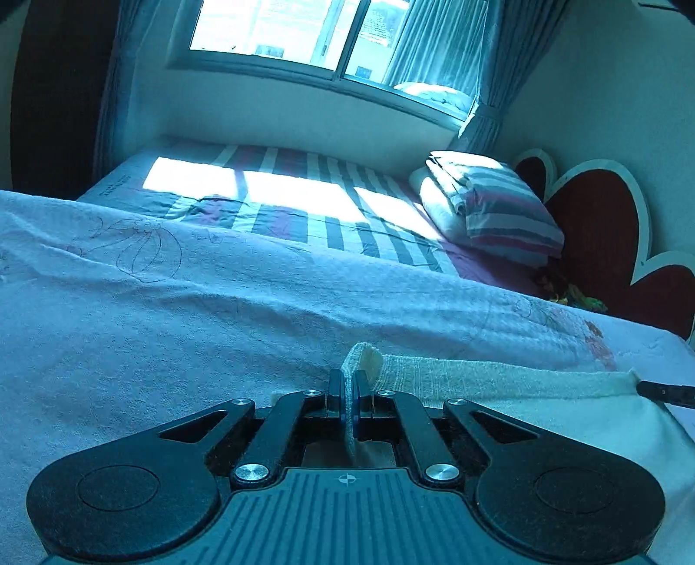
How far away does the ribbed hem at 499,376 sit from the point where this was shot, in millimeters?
Close to 178mm.
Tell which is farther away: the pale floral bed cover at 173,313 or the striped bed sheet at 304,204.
I'd go with the striped bed sheet.
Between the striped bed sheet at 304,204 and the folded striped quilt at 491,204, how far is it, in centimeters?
I'd say 66.3cm.
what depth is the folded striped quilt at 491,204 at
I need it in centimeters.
105.8cm.
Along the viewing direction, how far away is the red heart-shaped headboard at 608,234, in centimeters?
Looks like 101.9cm.
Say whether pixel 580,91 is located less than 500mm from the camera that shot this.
no
